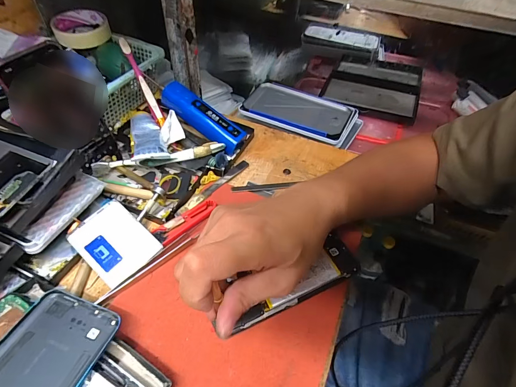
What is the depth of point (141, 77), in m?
0.439
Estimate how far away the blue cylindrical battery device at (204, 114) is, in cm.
43.6
